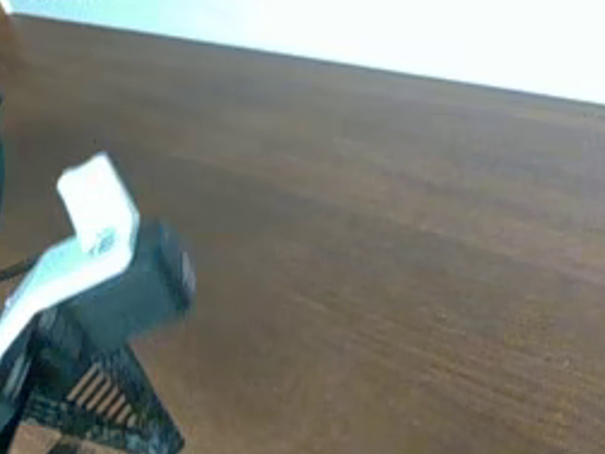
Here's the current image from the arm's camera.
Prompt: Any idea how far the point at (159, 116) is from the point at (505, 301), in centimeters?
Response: approximately 37.2cm

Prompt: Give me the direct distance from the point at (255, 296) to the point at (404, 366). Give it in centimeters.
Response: approximately 11.8cm

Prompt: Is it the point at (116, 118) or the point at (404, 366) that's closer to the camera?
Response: the point at (404, 366)

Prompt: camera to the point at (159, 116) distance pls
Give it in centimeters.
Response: approximately 73.7cm

